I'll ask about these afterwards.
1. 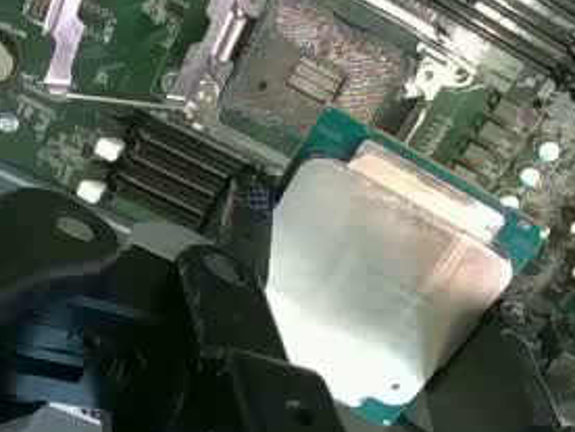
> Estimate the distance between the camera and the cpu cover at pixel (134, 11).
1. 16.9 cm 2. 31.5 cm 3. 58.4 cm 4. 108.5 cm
2
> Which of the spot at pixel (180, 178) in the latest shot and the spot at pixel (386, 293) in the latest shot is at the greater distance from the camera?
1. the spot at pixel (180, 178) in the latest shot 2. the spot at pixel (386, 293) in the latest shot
1
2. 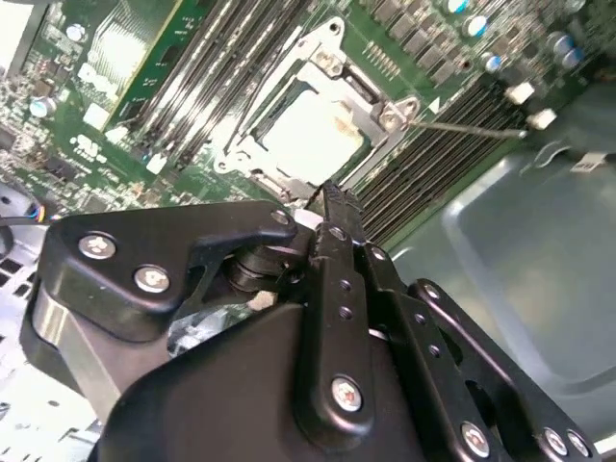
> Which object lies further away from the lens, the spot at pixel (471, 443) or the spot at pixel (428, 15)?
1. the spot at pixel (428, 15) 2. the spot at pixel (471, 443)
1
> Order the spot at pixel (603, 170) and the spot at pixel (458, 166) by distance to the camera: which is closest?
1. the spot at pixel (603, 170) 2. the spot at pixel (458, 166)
1
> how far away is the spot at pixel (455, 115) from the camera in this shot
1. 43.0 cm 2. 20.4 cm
2
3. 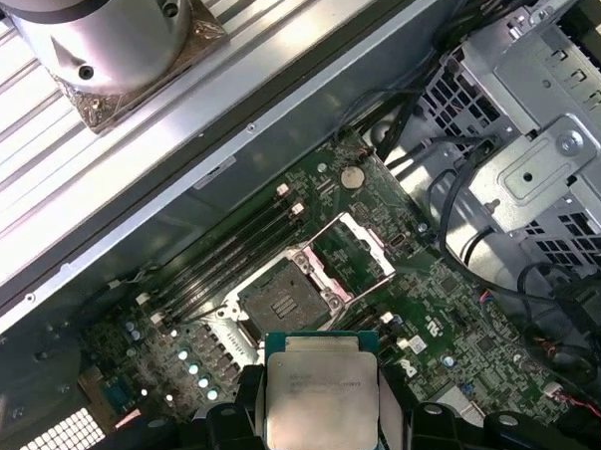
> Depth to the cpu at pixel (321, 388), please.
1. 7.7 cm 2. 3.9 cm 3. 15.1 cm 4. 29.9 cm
3
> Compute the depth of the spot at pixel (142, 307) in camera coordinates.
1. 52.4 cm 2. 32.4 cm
2
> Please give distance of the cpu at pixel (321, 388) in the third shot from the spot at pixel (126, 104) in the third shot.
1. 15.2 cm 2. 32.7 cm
2
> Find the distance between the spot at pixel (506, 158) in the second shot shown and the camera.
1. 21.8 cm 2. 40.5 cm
1
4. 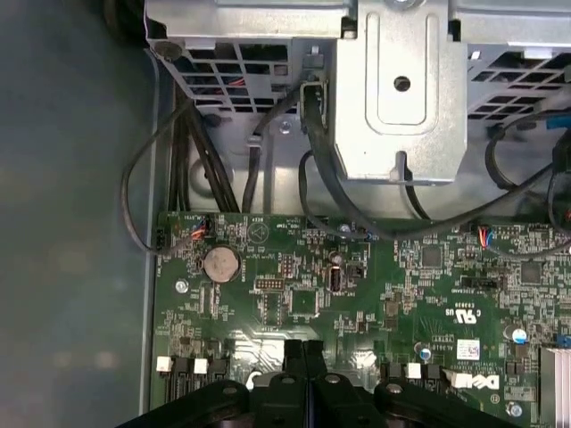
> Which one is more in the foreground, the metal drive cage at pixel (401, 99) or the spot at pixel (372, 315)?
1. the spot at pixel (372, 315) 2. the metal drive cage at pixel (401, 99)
2
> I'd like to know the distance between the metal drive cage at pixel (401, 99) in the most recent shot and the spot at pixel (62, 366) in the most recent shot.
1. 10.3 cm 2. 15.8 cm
2
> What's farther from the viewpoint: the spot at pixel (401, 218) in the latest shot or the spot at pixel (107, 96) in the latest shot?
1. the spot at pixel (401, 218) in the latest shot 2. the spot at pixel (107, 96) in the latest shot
1
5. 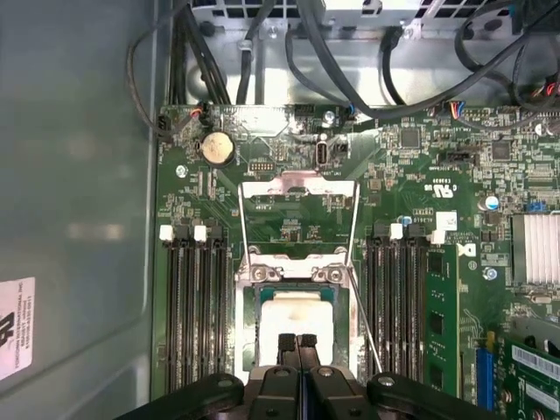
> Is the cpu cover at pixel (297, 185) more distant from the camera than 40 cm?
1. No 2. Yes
1
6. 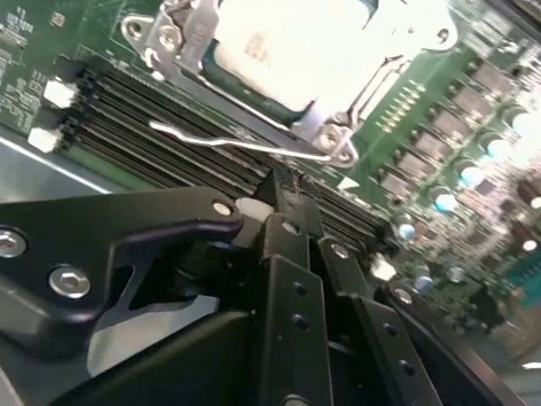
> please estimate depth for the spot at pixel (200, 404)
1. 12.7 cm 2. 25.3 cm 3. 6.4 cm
3
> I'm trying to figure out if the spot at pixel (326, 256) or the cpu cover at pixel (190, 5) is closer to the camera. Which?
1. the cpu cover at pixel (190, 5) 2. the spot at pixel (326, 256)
2
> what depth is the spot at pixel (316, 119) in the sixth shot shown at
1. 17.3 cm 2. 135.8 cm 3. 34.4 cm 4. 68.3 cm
1
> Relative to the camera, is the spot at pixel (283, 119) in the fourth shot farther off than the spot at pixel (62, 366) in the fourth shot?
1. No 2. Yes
2
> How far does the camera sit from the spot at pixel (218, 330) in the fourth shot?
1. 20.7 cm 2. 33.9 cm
1
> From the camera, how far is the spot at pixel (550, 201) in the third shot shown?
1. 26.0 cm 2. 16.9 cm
1
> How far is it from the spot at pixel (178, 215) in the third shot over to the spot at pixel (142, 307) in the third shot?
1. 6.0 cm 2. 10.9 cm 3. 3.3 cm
2
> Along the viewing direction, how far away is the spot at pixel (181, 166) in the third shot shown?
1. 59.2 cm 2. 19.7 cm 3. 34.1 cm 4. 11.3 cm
2
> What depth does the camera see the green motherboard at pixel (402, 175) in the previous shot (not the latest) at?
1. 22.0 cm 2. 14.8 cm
1
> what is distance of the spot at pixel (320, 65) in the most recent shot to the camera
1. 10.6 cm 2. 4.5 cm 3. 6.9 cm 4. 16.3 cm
4
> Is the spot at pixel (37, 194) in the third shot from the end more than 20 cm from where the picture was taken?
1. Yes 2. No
2
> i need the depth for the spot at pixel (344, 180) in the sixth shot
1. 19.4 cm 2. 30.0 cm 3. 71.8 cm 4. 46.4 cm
1
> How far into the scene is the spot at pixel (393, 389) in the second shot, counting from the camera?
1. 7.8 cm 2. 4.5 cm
1
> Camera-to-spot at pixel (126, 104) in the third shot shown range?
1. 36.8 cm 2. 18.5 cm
1
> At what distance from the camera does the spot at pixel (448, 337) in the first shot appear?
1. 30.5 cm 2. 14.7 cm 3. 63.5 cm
2
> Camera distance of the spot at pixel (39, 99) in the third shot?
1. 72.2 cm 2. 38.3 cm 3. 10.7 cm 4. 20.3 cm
2
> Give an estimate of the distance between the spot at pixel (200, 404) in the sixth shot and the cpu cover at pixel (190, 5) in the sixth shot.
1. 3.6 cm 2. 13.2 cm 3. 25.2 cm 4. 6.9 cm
2
